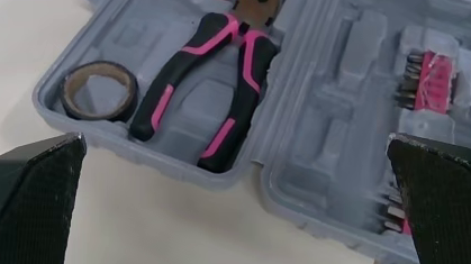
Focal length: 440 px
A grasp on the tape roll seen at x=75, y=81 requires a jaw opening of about 1.7 inches.
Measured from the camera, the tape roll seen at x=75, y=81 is 9.9 inches away.
